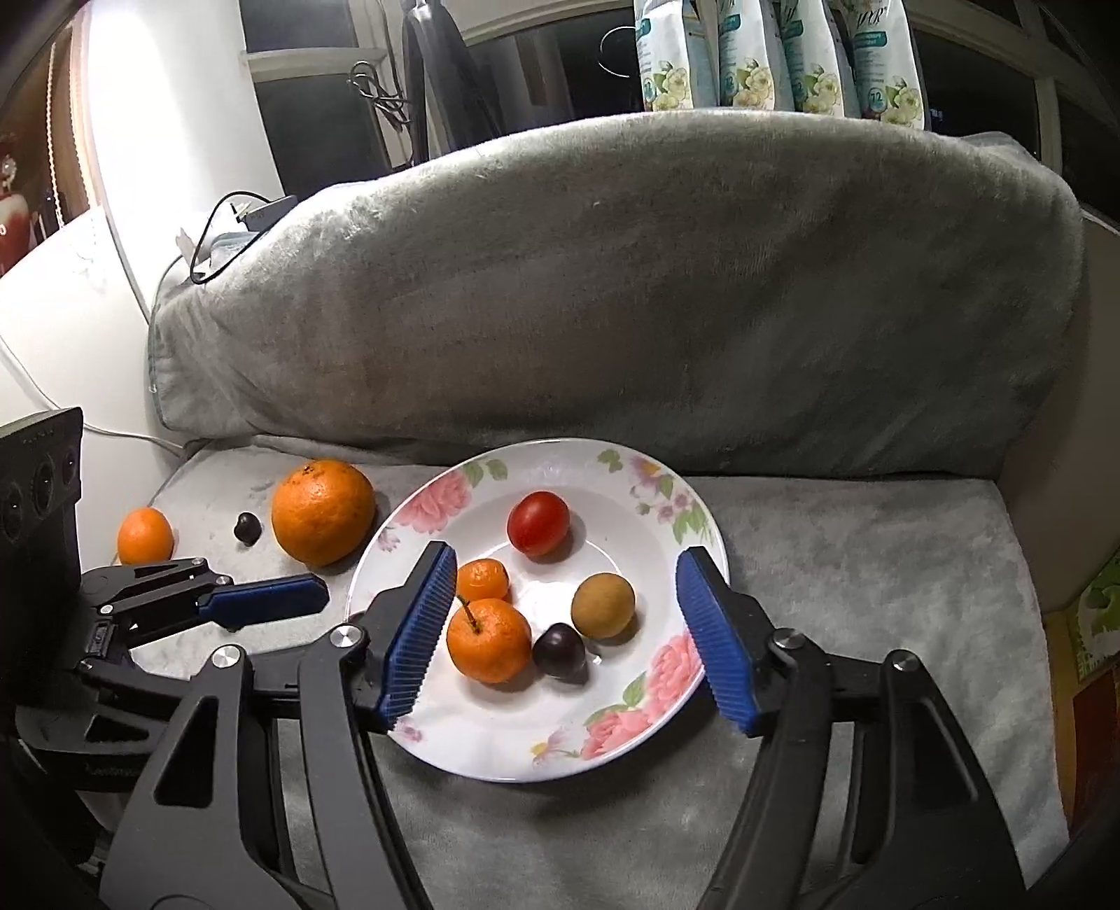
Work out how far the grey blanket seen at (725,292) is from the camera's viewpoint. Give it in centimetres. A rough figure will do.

approx. 17 cm

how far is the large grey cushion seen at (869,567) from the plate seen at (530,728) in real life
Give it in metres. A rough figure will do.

approx. 0.17 m

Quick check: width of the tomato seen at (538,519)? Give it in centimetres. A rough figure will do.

approx. 3 cm

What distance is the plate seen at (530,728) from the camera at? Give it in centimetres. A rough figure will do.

approx. 14 cm

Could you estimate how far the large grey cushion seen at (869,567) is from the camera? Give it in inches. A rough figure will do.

approx. 7 in

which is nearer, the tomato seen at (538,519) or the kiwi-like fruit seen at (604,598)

the kiwi-like fruit

